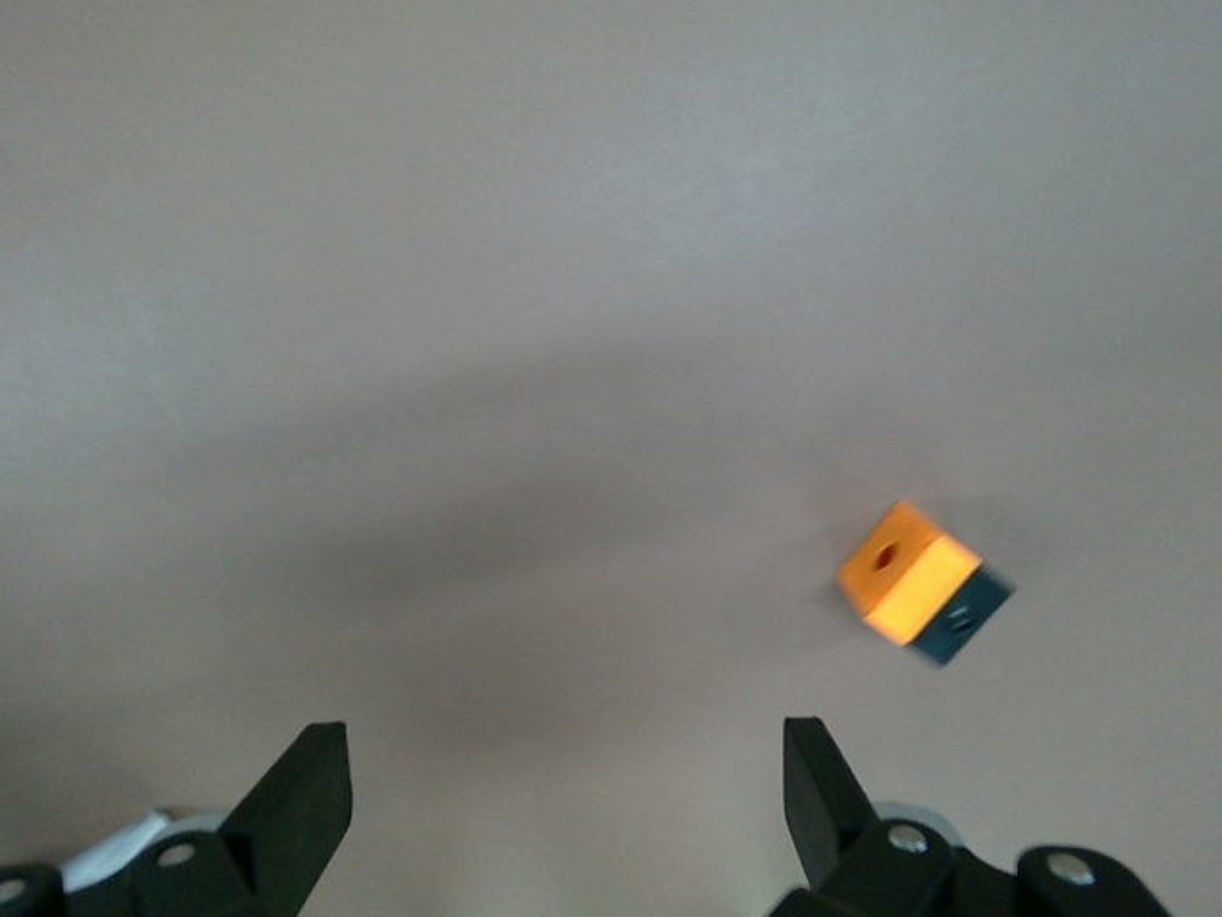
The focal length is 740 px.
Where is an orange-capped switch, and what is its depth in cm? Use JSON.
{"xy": [919, 587], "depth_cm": 47.2}
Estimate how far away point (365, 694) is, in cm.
58.3
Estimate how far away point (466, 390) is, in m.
0.521
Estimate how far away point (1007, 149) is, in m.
0.473
